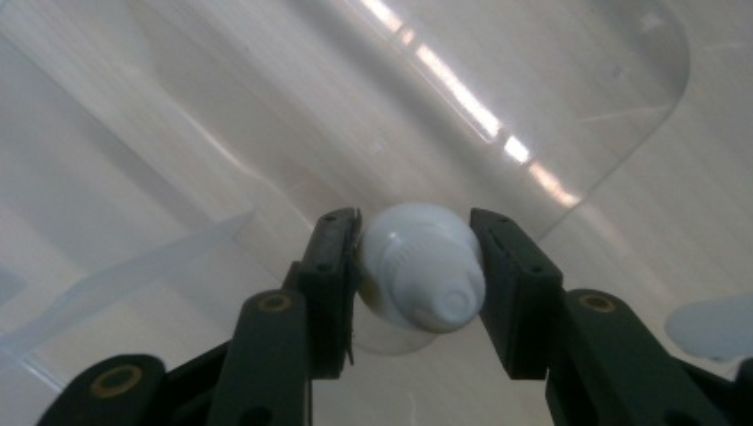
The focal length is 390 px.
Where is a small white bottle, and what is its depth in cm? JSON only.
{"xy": [420, 251], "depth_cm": 7.9}
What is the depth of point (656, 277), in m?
0.155
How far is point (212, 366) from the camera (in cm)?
6.5
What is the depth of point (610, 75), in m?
0.142
